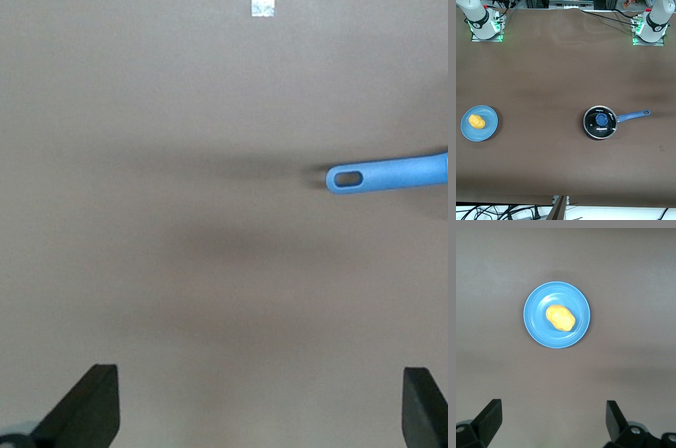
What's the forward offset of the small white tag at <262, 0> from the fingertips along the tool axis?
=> ~38 centimeters
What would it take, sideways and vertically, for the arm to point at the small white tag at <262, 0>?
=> left: 2 centimeters / up: 24 centimeters
